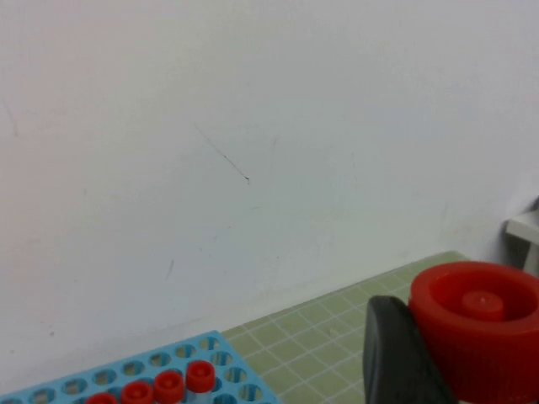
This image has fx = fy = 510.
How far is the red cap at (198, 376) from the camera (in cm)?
51.0
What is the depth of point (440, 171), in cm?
89.2
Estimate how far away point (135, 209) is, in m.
0.574
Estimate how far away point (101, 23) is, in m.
0.473
